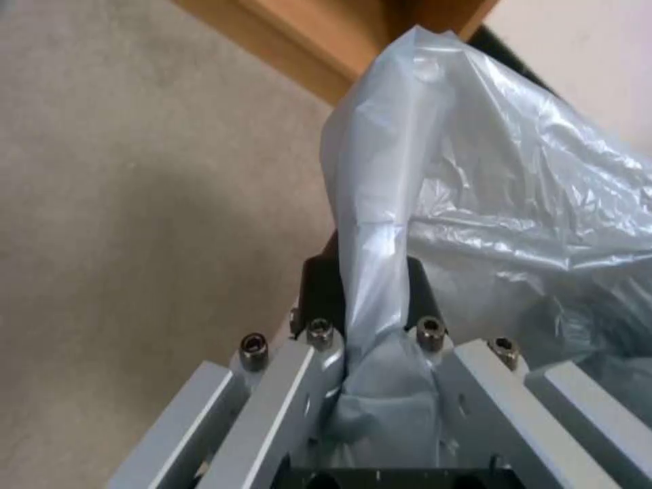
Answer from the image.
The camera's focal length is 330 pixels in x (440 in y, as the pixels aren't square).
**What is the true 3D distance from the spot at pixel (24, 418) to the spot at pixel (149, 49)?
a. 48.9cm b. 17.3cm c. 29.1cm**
c.

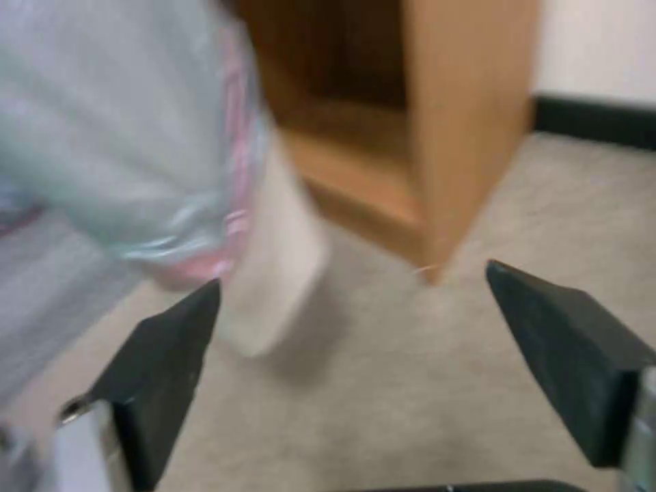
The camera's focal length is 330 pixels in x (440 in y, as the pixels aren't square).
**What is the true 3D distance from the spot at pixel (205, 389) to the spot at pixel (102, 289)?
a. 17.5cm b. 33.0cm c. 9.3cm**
b.

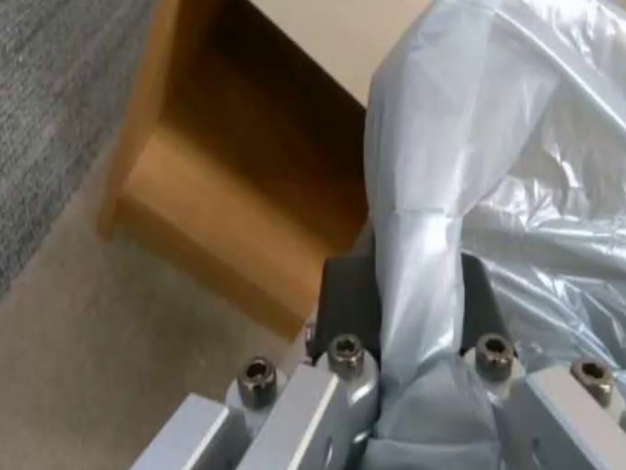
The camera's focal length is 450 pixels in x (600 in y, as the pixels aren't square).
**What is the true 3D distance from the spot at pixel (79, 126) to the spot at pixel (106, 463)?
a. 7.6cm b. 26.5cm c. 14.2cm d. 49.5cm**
b.

